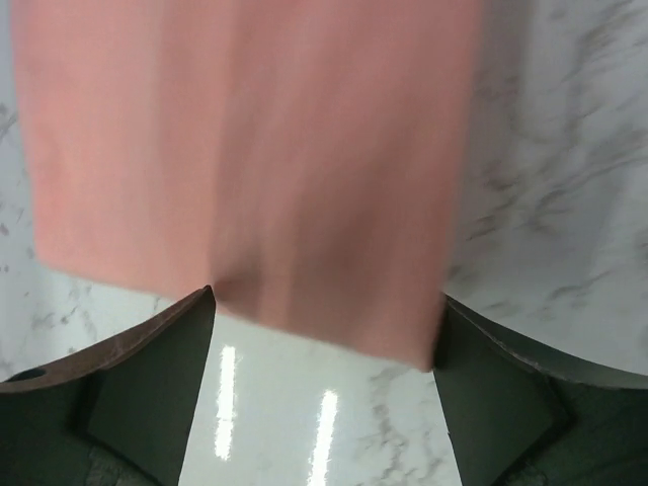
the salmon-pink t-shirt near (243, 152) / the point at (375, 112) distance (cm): 6
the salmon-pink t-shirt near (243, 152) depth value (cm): 16
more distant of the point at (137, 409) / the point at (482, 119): point at (482, 119)
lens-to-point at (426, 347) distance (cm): 14
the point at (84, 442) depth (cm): 7
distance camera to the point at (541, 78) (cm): 13
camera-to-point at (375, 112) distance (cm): 14
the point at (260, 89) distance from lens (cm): 15
